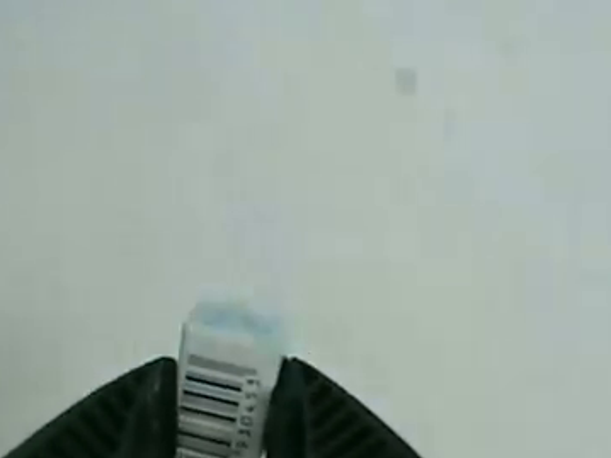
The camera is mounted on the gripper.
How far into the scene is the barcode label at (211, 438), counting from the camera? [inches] The estimated depth of the barcode label at (211, 438) from the camera is 5.3 in.
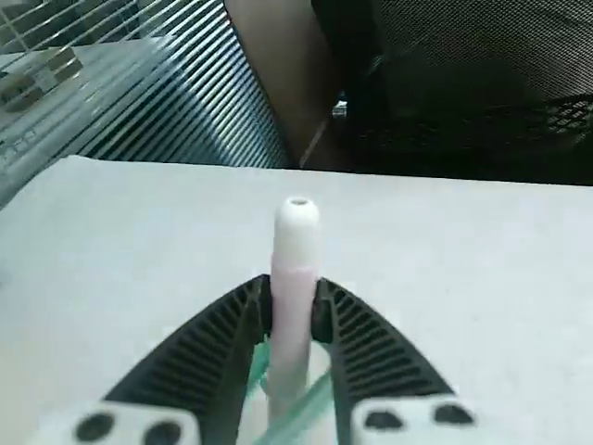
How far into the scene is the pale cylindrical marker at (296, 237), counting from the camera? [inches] The estimated depth of the pale cylindrical marker at (296, 237) from the camera is 5.0 in.
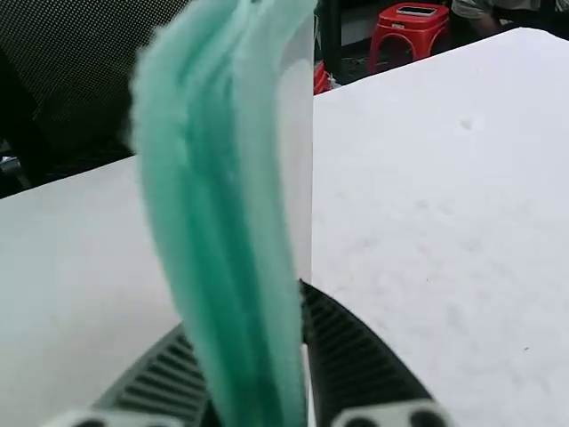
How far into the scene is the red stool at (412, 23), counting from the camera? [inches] The estimated depth of the red stool at (412, 23) from the camera is 58.2 in.
